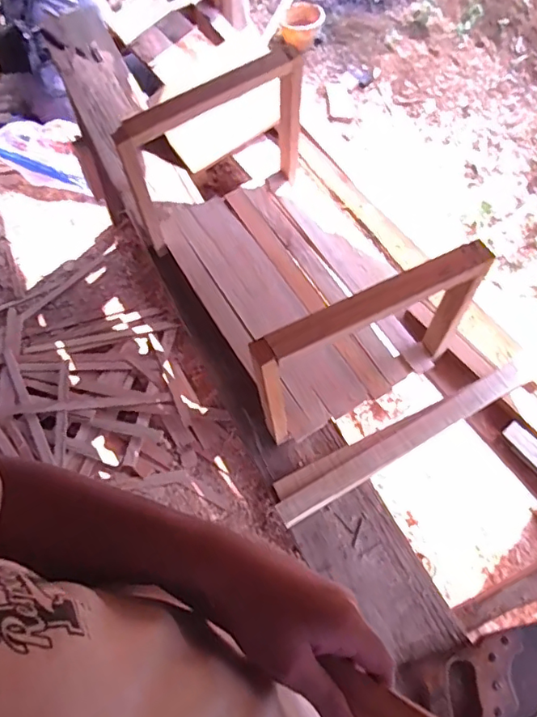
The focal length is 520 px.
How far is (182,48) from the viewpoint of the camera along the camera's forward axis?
50.06 inches

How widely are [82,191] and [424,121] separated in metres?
1.633

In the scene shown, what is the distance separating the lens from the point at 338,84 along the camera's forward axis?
256.1 centimetres

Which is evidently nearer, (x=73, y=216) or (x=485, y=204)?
(x=73, y=216)

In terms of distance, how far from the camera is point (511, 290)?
2354mm

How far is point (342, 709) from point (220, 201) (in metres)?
0.890

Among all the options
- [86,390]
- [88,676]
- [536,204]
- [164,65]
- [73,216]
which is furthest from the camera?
[536,204]

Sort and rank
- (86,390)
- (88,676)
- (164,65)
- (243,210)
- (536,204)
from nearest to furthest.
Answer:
(88,676)
(243,210)
(164,65)
(86,390)
(536,204)

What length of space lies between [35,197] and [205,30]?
978 millimetres

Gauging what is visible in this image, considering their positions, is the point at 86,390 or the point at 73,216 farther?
the point at 73,216

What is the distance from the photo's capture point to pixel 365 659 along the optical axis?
0.366 meters

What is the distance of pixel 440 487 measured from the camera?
1282mm

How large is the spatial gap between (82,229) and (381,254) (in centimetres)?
129.0

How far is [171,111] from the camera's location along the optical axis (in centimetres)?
78.4

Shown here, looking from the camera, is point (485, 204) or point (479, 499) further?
point (485, 204)

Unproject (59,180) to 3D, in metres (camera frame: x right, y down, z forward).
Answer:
(-0.785, -0.670, 1.940)

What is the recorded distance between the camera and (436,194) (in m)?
2.452

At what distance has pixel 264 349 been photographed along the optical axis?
62.2cm

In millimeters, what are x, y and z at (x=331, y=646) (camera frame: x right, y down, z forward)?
(45, 202, 362)

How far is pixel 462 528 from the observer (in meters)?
1.239

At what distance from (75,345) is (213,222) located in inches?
34.38

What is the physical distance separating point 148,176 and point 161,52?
390mm

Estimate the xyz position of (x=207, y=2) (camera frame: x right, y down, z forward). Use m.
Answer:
(-0.157, -0.918, 1.330)
